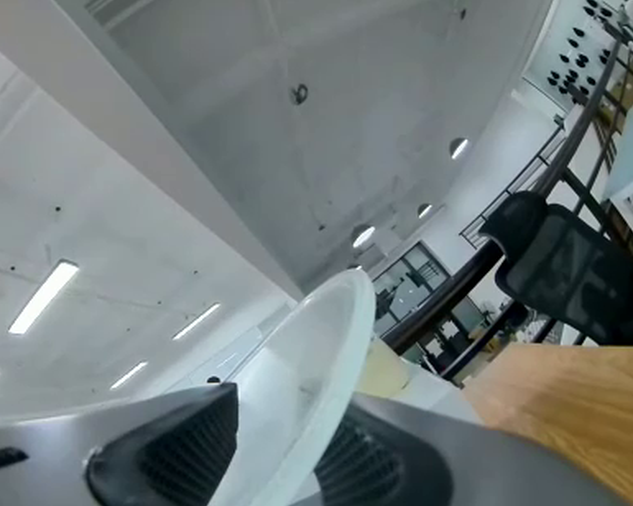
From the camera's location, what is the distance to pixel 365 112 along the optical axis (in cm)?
287.5

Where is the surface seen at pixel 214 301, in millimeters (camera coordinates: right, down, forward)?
(-1820, 876, 4155)

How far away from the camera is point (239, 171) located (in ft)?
7.93

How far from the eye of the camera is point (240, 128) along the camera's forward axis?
209.2cm

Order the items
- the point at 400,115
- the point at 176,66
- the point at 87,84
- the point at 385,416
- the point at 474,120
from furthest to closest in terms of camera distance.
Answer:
the point at 474,120 → the point at 400,115 → the point at 176,66 → the point at 87,84 → the point at 385,416

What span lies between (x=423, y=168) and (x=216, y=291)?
446.2 cm

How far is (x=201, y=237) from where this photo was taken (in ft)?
9.76

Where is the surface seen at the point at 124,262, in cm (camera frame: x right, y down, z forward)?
(-227.5, 8.6, 241.0)

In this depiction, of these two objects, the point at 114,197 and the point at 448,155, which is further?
the point at 448,155

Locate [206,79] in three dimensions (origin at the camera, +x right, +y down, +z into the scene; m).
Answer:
(-0.801, -1.378, 1.602)

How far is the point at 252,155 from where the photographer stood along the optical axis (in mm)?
2374

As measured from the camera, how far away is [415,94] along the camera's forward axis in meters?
3.13

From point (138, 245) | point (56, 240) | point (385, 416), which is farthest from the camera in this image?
point (138, 245)

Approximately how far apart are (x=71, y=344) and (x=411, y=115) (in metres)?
6.03

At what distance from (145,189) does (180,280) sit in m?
1.59

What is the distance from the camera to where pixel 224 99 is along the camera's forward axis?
1.81m

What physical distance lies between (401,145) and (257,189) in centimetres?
248.7

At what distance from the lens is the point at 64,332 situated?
2228 mm

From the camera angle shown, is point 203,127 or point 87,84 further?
point 203,127

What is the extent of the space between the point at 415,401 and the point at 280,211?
10.247 feet

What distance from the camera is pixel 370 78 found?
251.8 centimetres

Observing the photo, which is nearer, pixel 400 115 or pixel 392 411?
pixel 392 411

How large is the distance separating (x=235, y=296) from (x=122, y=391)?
333.0cm
